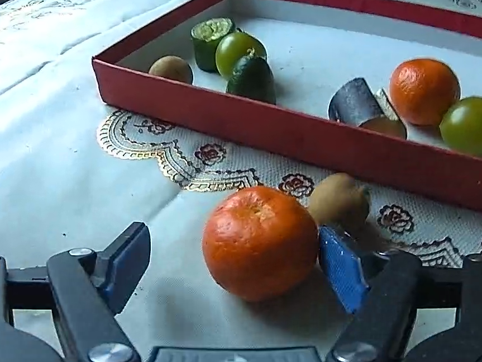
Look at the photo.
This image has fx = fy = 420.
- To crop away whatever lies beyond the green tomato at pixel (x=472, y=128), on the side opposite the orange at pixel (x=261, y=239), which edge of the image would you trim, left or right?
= right
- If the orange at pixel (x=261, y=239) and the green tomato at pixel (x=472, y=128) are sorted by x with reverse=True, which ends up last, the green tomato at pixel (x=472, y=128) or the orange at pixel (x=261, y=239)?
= the orange
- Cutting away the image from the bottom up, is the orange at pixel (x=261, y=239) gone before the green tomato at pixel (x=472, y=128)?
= yes
